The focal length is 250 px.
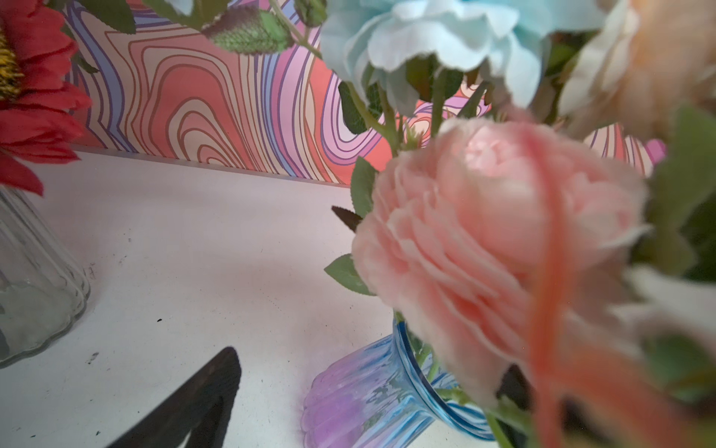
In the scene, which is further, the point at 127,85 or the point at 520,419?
the point at 127,85

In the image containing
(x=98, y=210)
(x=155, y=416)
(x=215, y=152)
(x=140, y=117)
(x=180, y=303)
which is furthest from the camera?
(x=215, y=152)

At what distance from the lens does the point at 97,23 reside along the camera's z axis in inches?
13.13

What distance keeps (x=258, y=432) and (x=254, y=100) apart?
47.5 cm

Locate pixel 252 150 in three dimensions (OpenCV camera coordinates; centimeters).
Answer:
(-22.8, -13.7, 52.8)

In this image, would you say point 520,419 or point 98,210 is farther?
point 98,210

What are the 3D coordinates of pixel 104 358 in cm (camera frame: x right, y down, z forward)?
(-25.3, 12.8, 24.7)

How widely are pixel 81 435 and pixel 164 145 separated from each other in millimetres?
404

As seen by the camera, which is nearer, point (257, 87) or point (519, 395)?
point (519, 395)

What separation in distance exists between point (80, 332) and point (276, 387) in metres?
0.20

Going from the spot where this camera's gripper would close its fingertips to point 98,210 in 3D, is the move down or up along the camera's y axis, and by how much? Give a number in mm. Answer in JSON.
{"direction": "up", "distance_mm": 63}

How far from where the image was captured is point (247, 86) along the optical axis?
449 mm

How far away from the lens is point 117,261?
0.31 m

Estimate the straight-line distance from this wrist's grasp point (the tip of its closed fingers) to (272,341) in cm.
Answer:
27.6

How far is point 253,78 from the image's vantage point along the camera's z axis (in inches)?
17.52

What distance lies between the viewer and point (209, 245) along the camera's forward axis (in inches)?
14.76

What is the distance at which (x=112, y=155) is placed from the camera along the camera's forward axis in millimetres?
420

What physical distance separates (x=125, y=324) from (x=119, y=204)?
17.7cm

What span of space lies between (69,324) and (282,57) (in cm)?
43.9

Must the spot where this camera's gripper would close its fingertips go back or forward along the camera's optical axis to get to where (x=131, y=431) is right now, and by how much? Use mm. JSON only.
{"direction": "back", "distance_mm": 35}

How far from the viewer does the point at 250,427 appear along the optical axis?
0.855 feet

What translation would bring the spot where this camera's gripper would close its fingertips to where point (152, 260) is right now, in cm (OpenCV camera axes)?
(-27.1, -0.1, 23.2)

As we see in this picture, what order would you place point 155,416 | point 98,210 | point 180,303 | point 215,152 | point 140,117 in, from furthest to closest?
1. point 215,152
2. point 140,117
3. point 98,210
4. point 180,303
5. point 155,416

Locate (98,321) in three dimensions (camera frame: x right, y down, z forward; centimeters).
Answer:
(-27.5, 9.9, 26.2)

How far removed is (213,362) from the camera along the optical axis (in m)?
0.08

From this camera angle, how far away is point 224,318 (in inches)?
12.53

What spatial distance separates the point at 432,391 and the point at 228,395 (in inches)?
4.07
